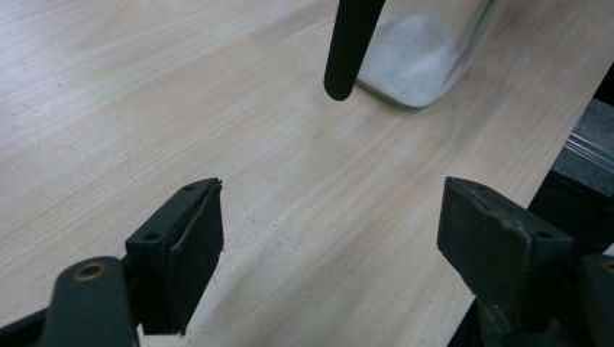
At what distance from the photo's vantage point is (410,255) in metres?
0.134

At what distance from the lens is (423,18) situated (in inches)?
9.25

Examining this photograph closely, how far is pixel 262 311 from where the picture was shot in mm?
117

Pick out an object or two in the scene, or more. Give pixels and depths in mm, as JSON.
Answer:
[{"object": "jar", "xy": [422, 60], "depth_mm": 207}, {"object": "lid", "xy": [351, 44], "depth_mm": 128}]

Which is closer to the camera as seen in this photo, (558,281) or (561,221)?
(558,281)

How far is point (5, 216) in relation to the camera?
12.7 centimetres

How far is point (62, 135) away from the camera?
15.1 centimetres

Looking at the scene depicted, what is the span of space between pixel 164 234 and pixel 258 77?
13.9 centimetres

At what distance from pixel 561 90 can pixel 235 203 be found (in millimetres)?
218

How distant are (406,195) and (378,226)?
0.022 m

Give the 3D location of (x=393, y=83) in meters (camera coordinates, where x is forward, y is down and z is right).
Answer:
(0.192, -0.055, 0.052)

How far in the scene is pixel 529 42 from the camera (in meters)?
0.230

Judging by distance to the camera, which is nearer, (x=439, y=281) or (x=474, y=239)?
(x=474, y=239)

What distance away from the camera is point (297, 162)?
15.5 cm

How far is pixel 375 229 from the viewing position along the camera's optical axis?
139mm

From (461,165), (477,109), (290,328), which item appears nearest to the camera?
(290,328)

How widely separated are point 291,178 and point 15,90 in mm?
153

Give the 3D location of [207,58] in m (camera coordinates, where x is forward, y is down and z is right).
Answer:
(0.190, -0.070, -0.060)
